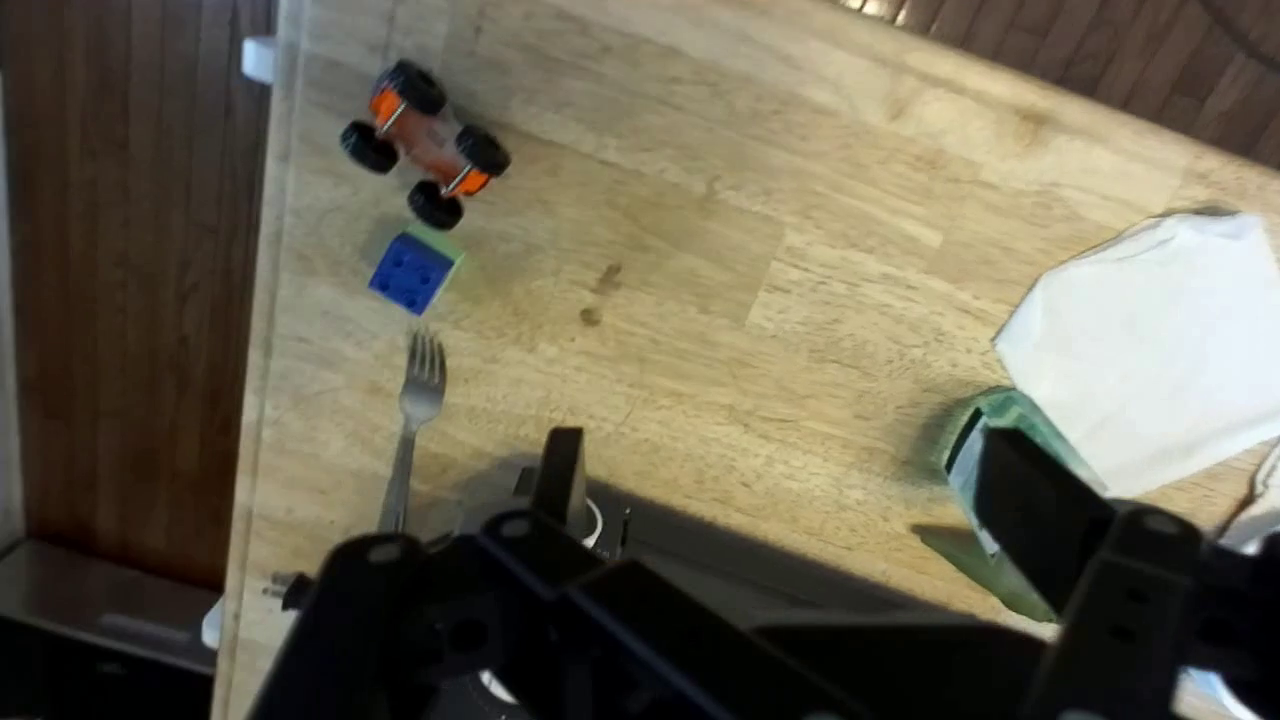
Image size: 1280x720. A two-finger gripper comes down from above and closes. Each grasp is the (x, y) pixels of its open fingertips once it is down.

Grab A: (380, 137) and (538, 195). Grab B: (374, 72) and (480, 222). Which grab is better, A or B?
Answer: B

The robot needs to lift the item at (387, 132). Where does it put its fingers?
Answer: [[396, 192], [479, 88]]

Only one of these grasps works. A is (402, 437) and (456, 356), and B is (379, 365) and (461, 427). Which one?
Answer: B

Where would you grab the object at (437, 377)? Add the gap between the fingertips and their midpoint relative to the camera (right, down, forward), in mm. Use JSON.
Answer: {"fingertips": [[378, 438], [440, 454]], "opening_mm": 41, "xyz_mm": [-152, 52, 470]}

